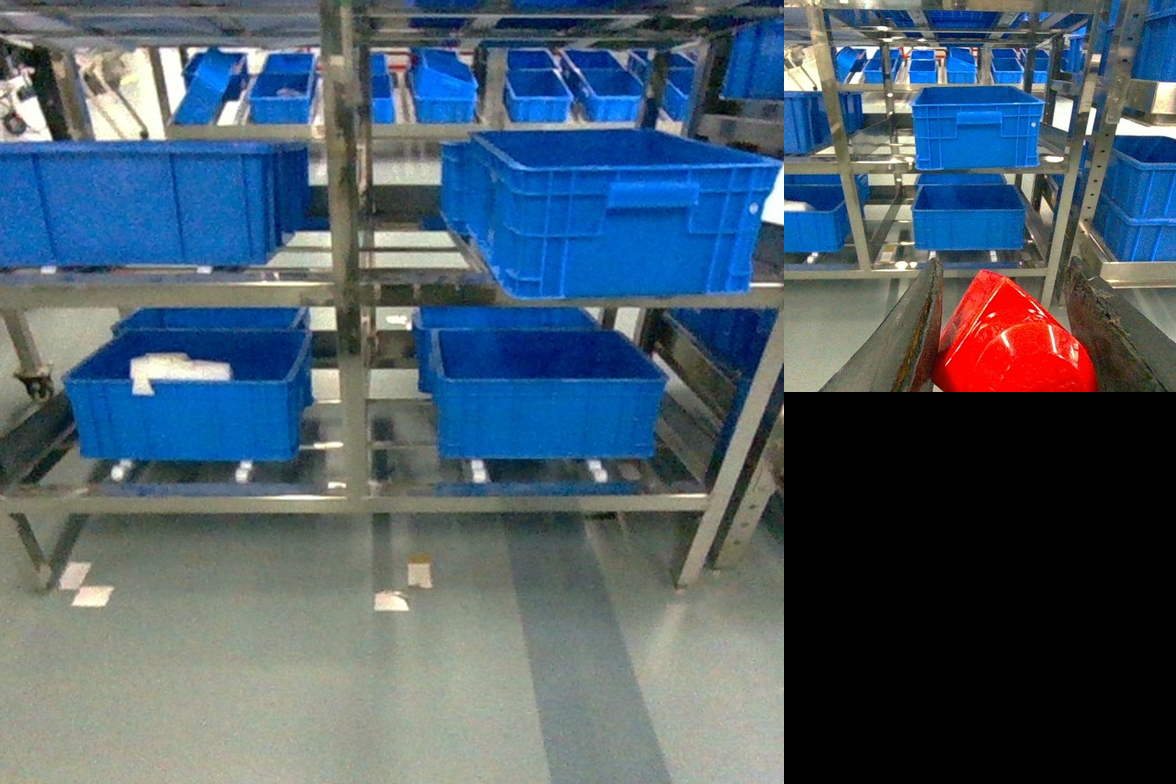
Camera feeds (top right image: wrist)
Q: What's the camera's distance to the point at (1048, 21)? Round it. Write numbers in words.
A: Ninety-five centimetres
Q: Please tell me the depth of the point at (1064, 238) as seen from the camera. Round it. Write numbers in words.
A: One hundred nineteen centimetres
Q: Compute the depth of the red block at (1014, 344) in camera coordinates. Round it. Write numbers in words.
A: Seven centimetres
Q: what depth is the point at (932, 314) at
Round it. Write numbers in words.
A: Eight centimetres
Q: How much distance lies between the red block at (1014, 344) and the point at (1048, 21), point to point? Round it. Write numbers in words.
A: One hundred five centimetres
